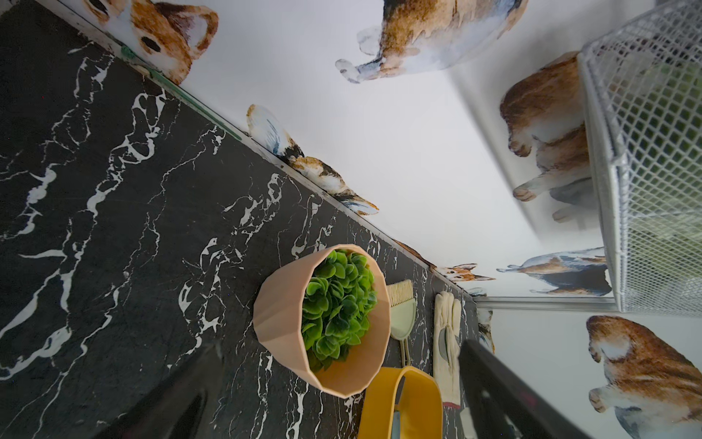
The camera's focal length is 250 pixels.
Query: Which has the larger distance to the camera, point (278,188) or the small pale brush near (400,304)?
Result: The small pale brush near (400,304).
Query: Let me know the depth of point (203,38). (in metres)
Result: 0.258 metres.
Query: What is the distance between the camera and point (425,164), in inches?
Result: 14.2 inches.
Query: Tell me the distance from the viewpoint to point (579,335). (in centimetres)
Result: 69.9 centimetres.
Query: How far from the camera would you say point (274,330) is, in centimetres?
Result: 24.1 centimetres.
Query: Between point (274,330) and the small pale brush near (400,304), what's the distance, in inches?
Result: 13.2 inches.
